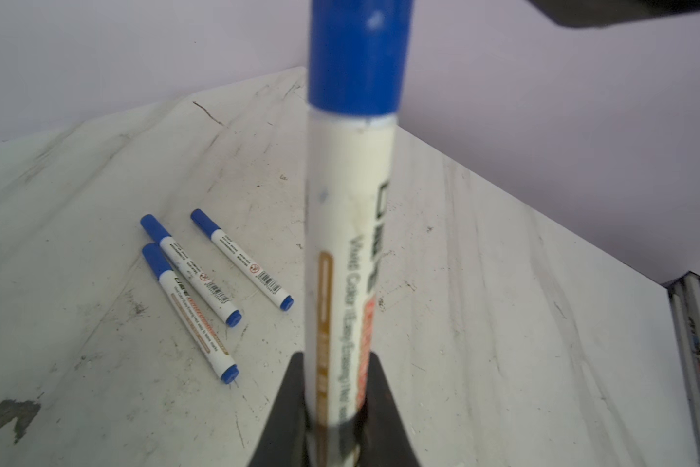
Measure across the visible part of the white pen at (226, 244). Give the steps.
True size ~ 13.8 cm
Opposite edges: (192, 211), (290, 306)
Size in pixels = sqrt((290 - 192)**2 + (306 - 211)**2) = 136 px
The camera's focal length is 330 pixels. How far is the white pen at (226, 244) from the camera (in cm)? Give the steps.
Depth = focal length * true size / size in pixels = 330 * 13.8 / 136 = 33.5 cm
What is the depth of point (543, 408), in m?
0.295
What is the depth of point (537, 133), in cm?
54.2
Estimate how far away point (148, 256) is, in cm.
29.7
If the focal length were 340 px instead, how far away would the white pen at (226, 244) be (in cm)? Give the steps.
Depth = focal length * true size / size in pixels = 340 * 13.8 / 136 = 34.5 cm
